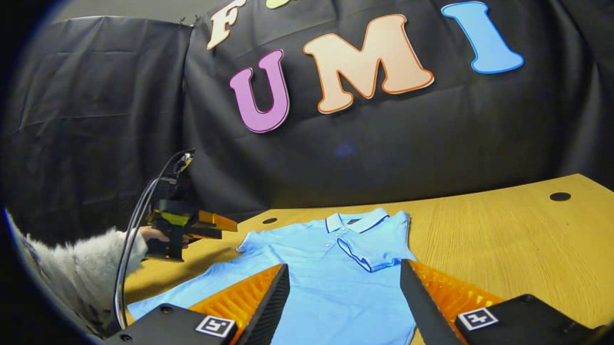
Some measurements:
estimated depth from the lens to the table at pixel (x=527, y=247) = 20.2 centimetres
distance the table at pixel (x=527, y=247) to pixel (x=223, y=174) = 107.8 centimetres
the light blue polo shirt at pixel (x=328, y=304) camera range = 26.6 centimetres
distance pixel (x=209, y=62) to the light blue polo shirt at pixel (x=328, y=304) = 116.2 centimetres
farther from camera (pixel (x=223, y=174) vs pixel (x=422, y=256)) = Pixel (x=223, y=174)
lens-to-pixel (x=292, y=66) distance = 72.0 centimetres
